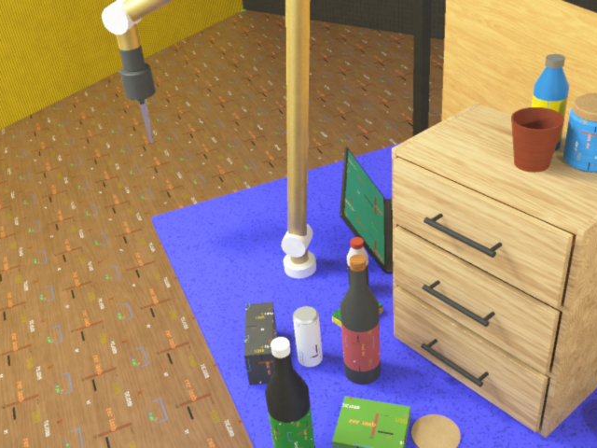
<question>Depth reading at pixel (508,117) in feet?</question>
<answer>around 4.4 feet</answer>
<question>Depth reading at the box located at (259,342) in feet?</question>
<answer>around 4.7 feet</answer>
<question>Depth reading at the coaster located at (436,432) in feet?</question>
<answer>around 4.3 feet</answer>
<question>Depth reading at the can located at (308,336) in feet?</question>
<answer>around 4.7 feet</answer>
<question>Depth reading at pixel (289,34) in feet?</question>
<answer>around 4.5 feet</answer>
